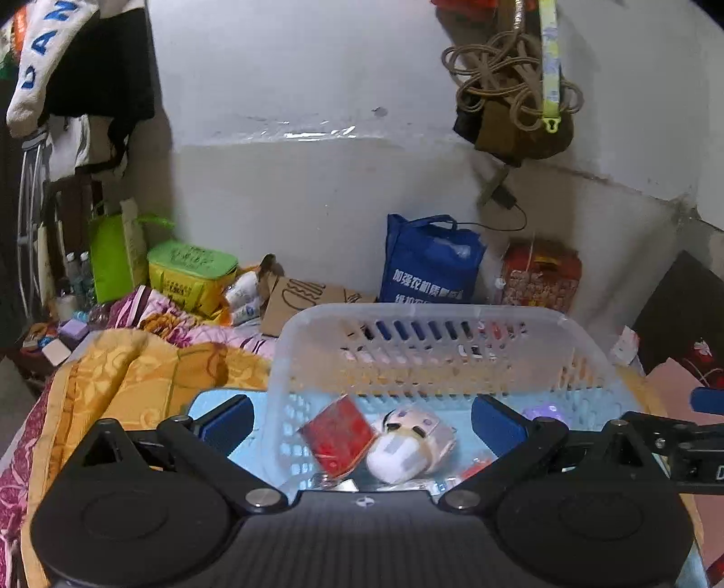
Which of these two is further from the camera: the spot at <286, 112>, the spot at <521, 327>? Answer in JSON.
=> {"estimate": "spot at <286, 112>"}
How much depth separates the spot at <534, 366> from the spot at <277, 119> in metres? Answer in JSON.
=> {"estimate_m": 0.43}
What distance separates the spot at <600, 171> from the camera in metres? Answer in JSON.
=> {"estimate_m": 0.76}
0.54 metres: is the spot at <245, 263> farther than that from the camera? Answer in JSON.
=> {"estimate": true}
